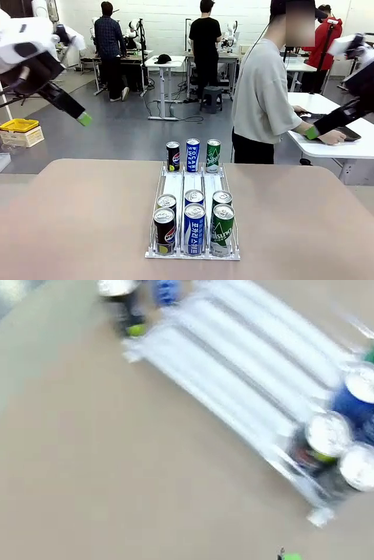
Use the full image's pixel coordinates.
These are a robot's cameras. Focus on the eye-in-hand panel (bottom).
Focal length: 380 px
the spot at pixel column 9, row 558 depth from viewpoint: 47.7 cm
the spot at pixel column 273, row 523-the spot at pixel column 351, row 339 closer to camera: The spot at pixel column 273, row 523
the rack near column 226, row 367 distance to camera: 56.2 cm
camera range to the spot at pixel column 109, row 462: 52.4 cm
far object the spot at pixel column 329, row 478 vs the spot at pixel column 236, row 438: The spot at pixel column 236, row 438
straight-line distance the rack near column 226, row 367 to the spot at pixel column 236, row 446: 12.0 cm
distance from camera to the spot at pixel column 236, row 446: 52.6 cm
